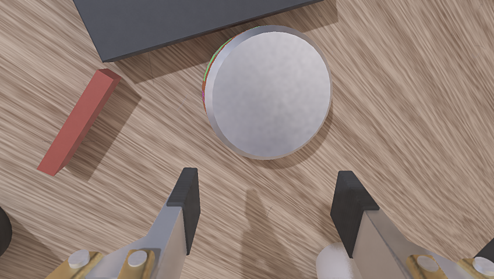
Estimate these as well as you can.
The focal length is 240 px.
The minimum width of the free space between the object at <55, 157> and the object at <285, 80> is 2.0 in.
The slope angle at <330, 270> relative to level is 80 degrees.
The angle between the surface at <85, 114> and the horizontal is 0 degrees.
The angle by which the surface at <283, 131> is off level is 0 degrees.
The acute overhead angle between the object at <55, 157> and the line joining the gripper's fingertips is 54 degrees.
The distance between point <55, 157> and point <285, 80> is 5.7 in.
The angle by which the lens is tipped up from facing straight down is 23 degrees.
